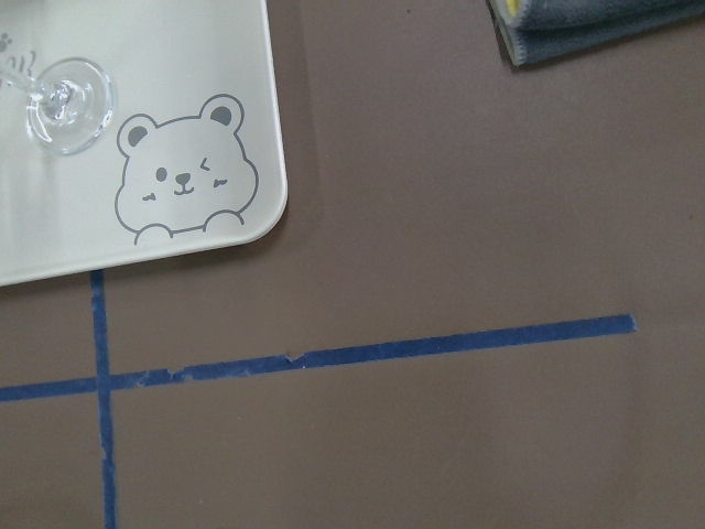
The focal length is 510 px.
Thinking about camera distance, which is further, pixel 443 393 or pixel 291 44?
pixel 291 44

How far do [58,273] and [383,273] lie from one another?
0.219 m

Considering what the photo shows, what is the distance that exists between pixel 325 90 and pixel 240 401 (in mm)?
203

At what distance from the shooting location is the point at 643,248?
0.911 feet

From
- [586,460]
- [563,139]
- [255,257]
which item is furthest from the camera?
[255,257]

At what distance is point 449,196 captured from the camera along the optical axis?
30.3 centimetres

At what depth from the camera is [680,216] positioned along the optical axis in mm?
276

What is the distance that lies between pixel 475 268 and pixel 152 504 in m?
0.248

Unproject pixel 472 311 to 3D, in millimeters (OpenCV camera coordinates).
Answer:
(68, 28, 293)

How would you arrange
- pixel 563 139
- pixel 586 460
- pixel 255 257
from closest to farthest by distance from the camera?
pixel 586 460, pixel 563 139, pixel 255 257

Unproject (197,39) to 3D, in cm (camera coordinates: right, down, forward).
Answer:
(-10.7, -15.3, 34.9)

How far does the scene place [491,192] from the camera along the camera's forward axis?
0.978 feet

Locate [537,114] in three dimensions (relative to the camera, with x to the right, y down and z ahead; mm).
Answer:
(107, -87, 297)

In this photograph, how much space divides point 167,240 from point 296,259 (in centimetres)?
8.9

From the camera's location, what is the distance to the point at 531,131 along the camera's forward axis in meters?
0.297

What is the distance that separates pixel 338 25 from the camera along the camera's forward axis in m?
0.330

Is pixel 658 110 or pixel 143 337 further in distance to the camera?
pixel 143 337

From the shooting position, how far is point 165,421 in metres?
0.325

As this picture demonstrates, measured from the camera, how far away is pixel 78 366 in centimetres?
34.2

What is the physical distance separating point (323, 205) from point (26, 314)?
224 millimetres

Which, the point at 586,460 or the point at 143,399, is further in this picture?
the point at 143,399

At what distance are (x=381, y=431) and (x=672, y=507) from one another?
15.5 centimetres

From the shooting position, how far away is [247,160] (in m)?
0.330
